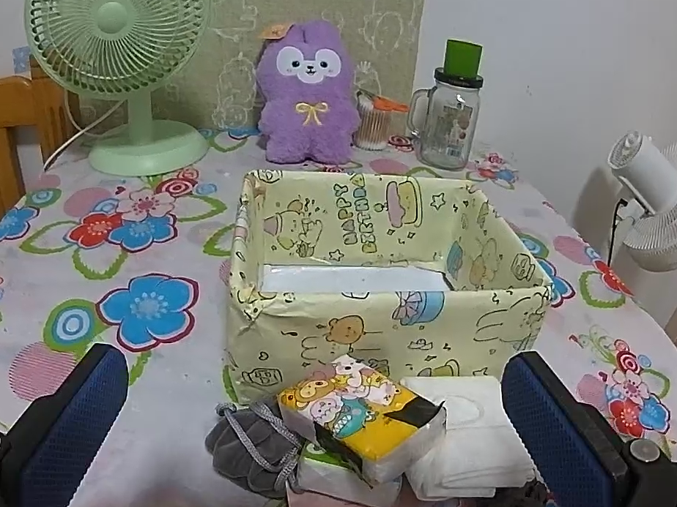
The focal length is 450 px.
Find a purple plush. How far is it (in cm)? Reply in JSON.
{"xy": [306, 93], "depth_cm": 58.7}
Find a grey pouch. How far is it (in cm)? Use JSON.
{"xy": [250, 444], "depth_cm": 21.3}
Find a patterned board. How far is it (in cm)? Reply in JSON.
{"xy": [308, 16], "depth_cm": 64.4}
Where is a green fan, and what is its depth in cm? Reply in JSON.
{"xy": [121, 45], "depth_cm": 42.9}
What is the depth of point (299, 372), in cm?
25.3
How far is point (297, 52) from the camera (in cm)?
60.1
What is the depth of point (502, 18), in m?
0.665
